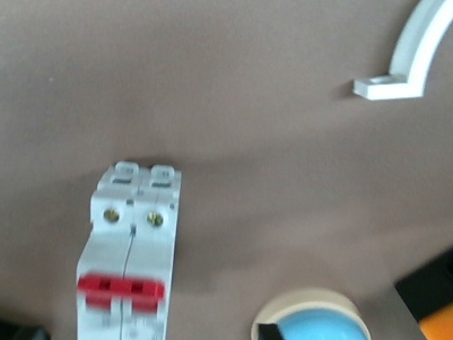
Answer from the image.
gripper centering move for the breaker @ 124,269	Left 0.9 centimeters / up 2.6 centimeters
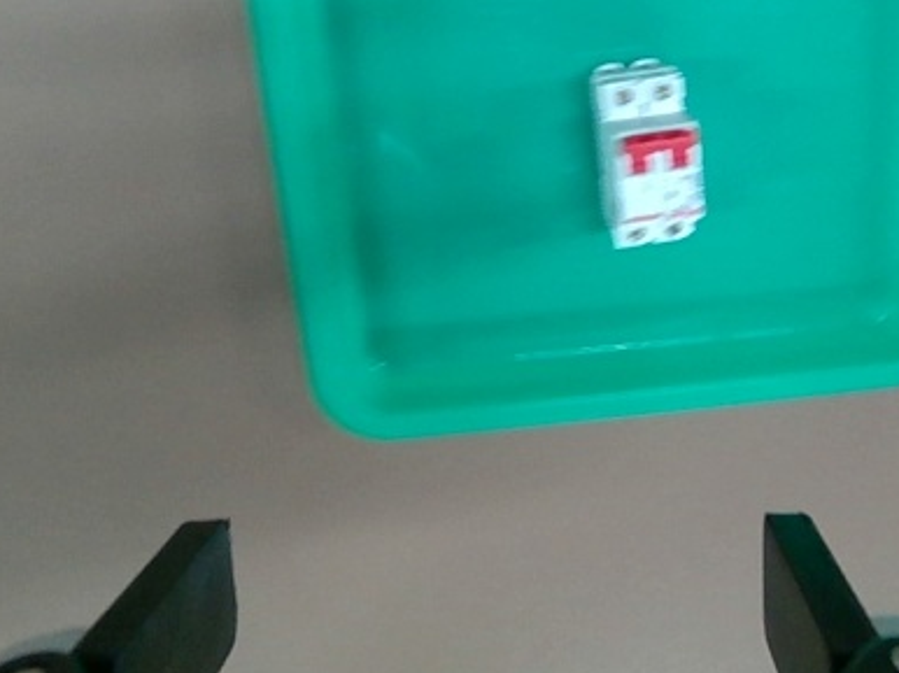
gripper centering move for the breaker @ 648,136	Right 5.1 centimeters / up 6.3 centimeters
